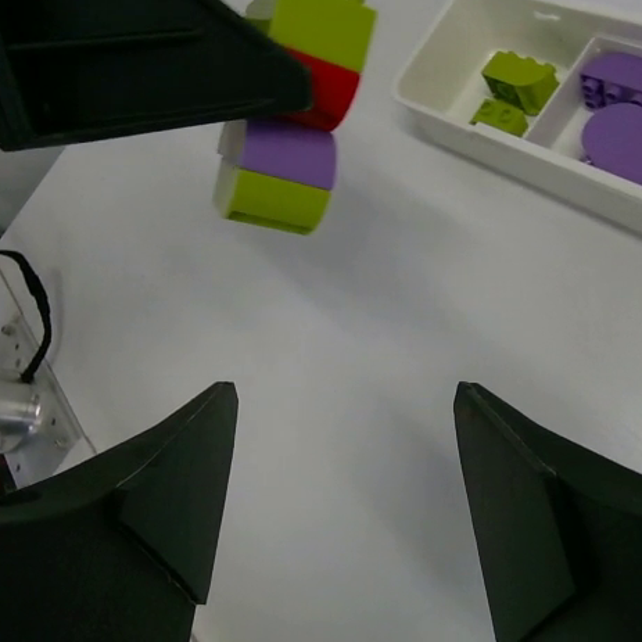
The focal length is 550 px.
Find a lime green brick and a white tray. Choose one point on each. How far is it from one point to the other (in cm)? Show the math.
Lime green brick: at (519, 81), depth ≈ 35.8 cm
White tray: at (486, 18), depth ≈ 38.6 cm
Offset in the image plane ≈ 5.9 cm
Depth offset = 38.6 - 35.8 = 2.8 cm
Straight-line distance = √(offset in the image plane² + depth offset²) = √(5.9² + 2.8²) = 6.5 cm
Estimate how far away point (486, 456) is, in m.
0.117
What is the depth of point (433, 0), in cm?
45.9
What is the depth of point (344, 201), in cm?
44.1
